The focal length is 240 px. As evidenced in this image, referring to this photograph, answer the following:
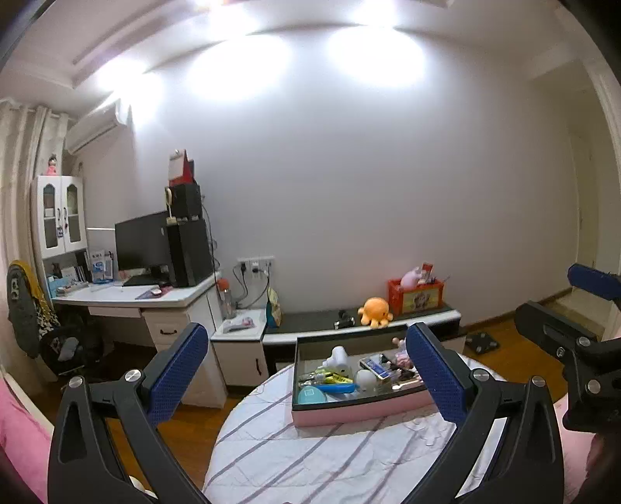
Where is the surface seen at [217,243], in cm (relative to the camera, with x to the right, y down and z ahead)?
(-57.0, -7.9, 149.3)

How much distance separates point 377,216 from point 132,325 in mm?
2240

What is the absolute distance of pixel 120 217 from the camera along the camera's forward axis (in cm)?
148.5

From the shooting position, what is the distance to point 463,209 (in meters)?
1.409

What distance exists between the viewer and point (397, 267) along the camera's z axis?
4.884 ft

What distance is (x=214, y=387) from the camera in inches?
43.93

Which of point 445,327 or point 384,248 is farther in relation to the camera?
point 384,248

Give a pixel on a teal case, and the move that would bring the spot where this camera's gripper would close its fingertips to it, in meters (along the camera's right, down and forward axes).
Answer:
(311, 396), offset (0.012, 0.215, 0.241)

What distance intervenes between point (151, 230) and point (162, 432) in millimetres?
1256

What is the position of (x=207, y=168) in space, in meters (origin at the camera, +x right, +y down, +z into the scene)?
(-0.643, -0.576, 1.410)

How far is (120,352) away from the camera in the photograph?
1.662 meters

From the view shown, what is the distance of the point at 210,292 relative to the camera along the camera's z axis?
1312 millimetres

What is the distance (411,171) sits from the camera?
1382 mm

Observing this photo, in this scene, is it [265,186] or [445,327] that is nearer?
[445,327]

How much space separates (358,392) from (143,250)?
1.559m

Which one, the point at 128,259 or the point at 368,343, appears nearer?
the point at 368,343

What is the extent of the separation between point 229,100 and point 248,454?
69.97 inches

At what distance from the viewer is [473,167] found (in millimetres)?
1352
